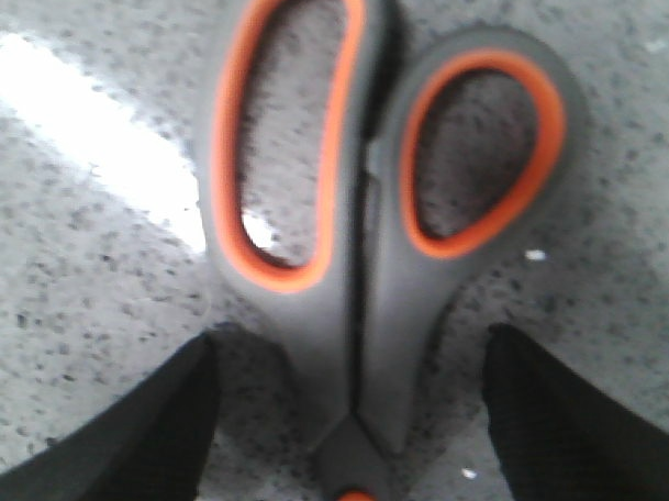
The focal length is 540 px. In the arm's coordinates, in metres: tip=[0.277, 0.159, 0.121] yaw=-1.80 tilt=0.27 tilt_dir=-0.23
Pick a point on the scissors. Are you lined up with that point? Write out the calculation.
Scissors: pixel (374, 226)
Where the gripper would land: (358, 370)
Offset right in the image ≈ 0.004 m
Offset up in the image ≈ 0.032 m
Image right, in the arm's axes = (cos(yaw), sin(yaw)) = (cos(-1.80), sin(-1.80)) = (-0.227, -0.974)
Image up, in the arm's axes = (-sin(yaw), cos(yaw)) = (0.974, -0.227)
Move = offset right * image right + offset up * image up = 0.004 * (-0.227, -0.974) + 0.032 * (0.974, -0.227) = (0.030, -0.011) m
Goal = tip + move = (0.277, 0.159) + (0.030, -0.011) = (0.307, 0.148) m
Distance to move = sqrt(0.030^2 + (-0.011)^2) = 0.032 m
Lined up (within 0.02 m)? 0.032 >= 0.02, so no
